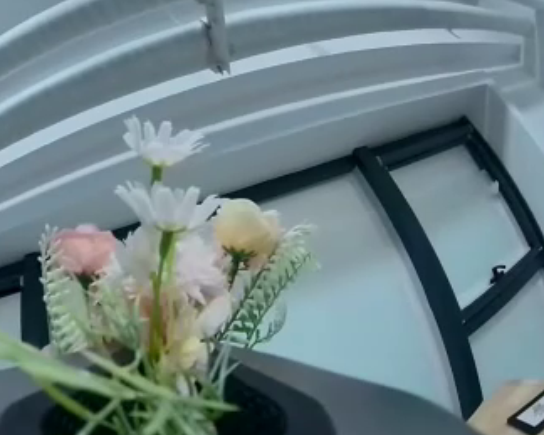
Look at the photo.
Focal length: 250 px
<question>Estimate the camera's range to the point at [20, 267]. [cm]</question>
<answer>79 cm</answer>
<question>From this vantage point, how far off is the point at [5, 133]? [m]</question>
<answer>0.50 m</answer>
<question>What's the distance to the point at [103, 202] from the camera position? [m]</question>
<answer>0.79 m</answer>
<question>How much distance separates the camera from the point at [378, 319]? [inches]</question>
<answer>41 in</answer>
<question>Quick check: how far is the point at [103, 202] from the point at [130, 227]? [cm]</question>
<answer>22 cm</answer>
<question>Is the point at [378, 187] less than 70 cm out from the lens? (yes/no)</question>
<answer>no</answer>
